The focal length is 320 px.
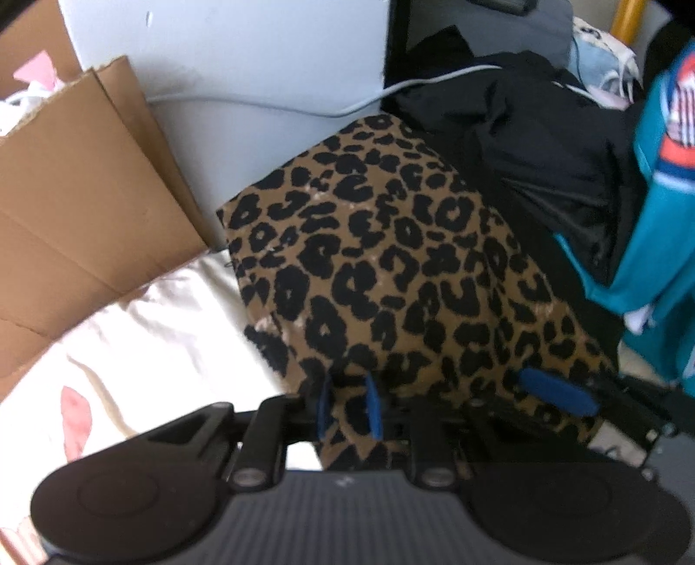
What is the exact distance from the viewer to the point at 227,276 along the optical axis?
0.879 feet

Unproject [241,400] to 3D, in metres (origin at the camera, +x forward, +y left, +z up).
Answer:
(0.220, 0.079, -0.074)

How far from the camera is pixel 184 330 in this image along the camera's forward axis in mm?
244

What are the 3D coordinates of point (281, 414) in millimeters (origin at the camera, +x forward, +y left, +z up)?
(89, 20, -33)

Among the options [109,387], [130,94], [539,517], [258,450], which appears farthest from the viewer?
[109,387]

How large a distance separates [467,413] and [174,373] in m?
0.225

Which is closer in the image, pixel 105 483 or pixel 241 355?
pixel 105 483

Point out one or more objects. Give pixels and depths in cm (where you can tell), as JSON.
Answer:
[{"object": "leopard cloth", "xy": [391, 270]}, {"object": "grey wall", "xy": [243, 57]}, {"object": "pale sheet", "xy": [143, 330], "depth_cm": 23.9}]

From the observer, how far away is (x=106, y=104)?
0.365 ft

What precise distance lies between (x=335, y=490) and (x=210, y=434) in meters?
0.039

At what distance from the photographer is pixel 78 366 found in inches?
8.48

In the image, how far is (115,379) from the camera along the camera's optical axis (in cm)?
21.7

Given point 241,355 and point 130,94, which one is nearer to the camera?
point 130,94

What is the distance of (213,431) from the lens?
0.075 meters

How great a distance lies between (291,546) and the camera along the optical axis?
3.9cm

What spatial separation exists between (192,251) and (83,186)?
0.127 metres

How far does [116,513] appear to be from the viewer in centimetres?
3.7

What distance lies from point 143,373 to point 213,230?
14.5 centimetres
